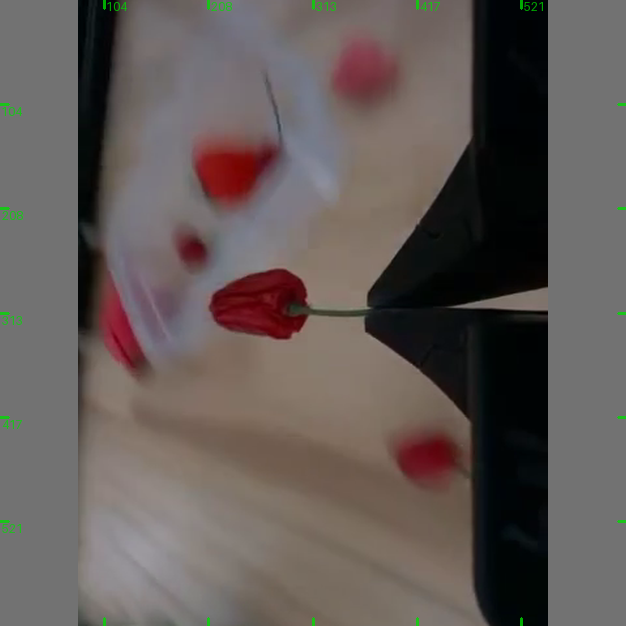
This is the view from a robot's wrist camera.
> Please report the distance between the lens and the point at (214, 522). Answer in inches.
10.9 inches
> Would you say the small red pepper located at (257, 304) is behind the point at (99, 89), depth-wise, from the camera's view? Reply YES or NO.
NO
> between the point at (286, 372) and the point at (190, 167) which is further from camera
The point at (190, 167)
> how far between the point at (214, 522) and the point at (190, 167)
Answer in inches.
10.6 inches
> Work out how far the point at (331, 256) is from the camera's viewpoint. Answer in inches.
9.4 inches
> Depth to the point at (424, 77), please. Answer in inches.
8.4 inches
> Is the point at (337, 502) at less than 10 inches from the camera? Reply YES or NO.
YES
